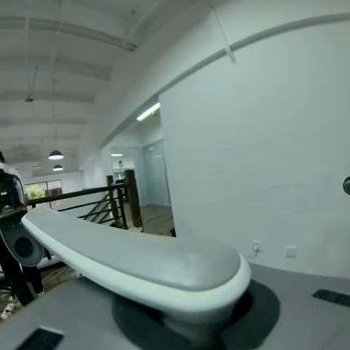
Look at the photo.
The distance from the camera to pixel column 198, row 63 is 46 in.
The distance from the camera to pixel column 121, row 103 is 96 in.
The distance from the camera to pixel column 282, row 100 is 30 in.
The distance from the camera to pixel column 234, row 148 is 42 in.
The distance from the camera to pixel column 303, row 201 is 28 in.
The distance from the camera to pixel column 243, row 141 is 40 in.
